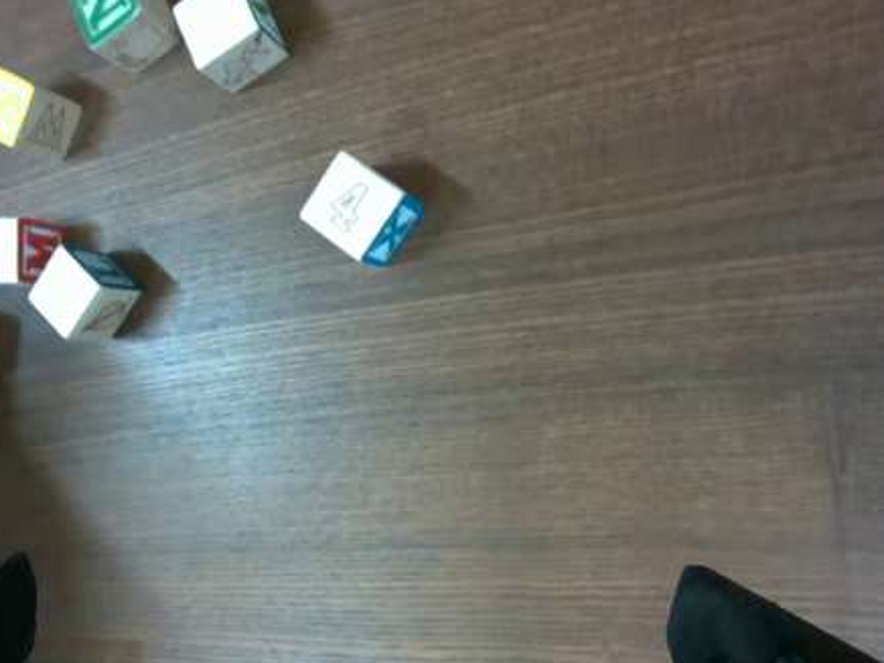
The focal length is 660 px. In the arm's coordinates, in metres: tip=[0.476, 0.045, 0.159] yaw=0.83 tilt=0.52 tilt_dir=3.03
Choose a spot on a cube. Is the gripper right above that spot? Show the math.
Cube: pixel (86, 292)
Spot straight below the gripper: (494, 439)
Offset right in the picture ≈ -0.171 m
Offset up in the picture ≈ 0.058 m
Picture right, in the arm's axes = (cos(yaw), sin(yaw)) = (cos(0.83), sin(0.83)) = (0.675, 0.738)
Picture up, in the arm's axes = (-sin(yaw), cos(yaw)) = (-0.738, 0.675)
Move = offset right × picture right + offset up × picture up = -0.171 × (0.675, 0.738) + 0.058 × (-0.738, 0.675) = (-0.158, -0.087) m
New position = tip + move = (0.476, 0.045) + (-0.158, -0.087) = (0.318, -0.042) m
Length of the move = √((-0.158)² + (-0.087)²) = 0.180 m
Lined up (within 0.02 m)? 0.180 ≥ 0.02, so no
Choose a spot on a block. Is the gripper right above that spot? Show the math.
Block: pixel (361, 211)
Spot straight below the gripper: (494, 439)
Offset right in the picture ≈ -0.045 m
Offset up in the picture ≈ 0.085 m
Picture right, in the arm's axes = (cos(yaw), sin(yaw)) = (cos(0.83), sin(0.83)) = (0.675, 0.738)
Picture up, in the arm's axes = (-sin(yaw), cos(yaw)) = (-0.738, 0.675)
Move = offset right × picture right + offset up × picture up = -0.045 × (0.675, 0.738) + 0.085 × (-0.738, 0.675) = (-0.093, 0.024) m
New position = tip + move = (0.476, 0.045) + (-0.093, 0.024) = (0.383, 0.069) m
Length of the move = √((-0.093)² + 0.024²) = 0.096 m
Lined up (within 0.02 m)? 0.096 ≥ 0.02, so no
